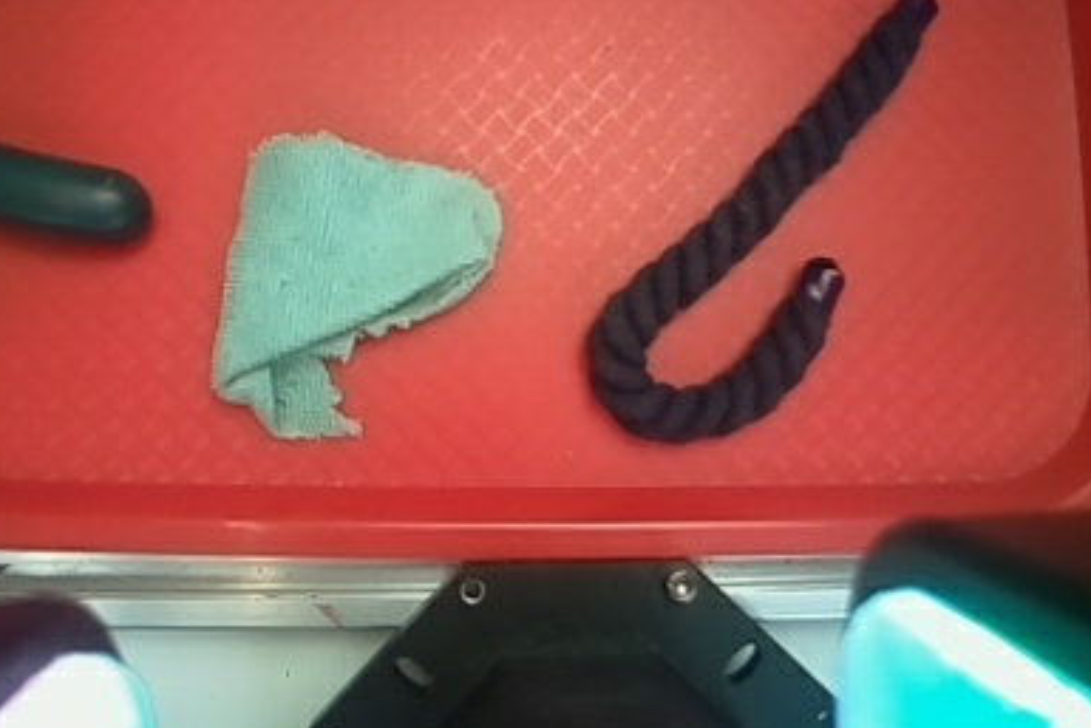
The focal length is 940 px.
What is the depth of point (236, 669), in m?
0.278
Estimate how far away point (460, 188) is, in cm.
28.1
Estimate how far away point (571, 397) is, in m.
0.282
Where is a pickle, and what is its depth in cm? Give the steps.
Pixel: (35, 191)
Opposite edges: (27, 229), (44, 157)
Size in pixels = √((44 - 27)² + (229 - 157)²) = 74 px
Actual size ≈ 2.2 cm
Depth = focal length × actual size / size in pixels = 940 × 2.2 / 74 = 27.9 cm
